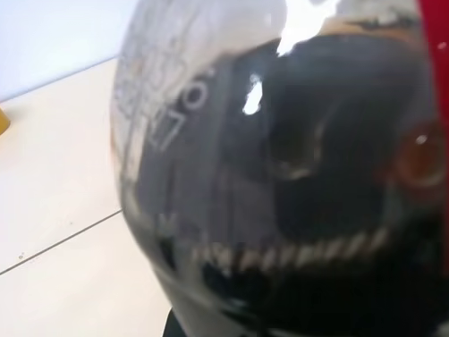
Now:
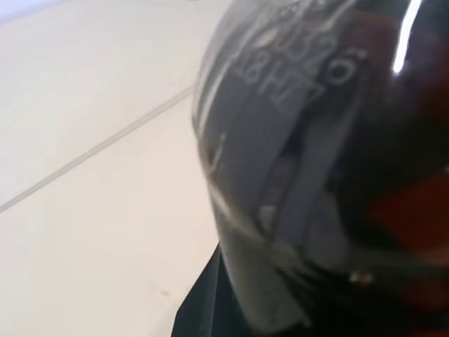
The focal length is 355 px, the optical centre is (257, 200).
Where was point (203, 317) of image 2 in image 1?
on the gripper
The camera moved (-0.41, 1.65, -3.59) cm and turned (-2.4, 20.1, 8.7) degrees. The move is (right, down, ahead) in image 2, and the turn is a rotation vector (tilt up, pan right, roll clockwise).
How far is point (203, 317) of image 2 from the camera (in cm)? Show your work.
Same point in image 1: it moves with the camera, so can't triangulate
Depth ≈ 6.8 cm
